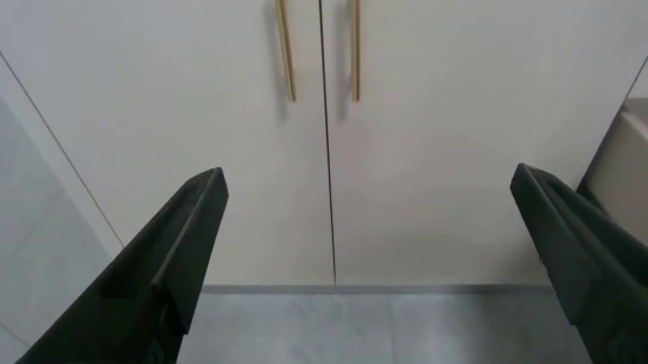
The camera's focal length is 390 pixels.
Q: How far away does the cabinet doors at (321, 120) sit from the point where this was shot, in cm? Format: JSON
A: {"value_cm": 56.3}
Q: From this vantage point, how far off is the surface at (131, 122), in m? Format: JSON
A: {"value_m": 0.575}
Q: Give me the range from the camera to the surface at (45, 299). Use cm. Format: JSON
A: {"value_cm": 63.5}
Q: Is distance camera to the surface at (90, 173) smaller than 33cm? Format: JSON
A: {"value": false}
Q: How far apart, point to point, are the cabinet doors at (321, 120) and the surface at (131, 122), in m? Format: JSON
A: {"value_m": 0.275}
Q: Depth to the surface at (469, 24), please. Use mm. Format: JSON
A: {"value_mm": 463}
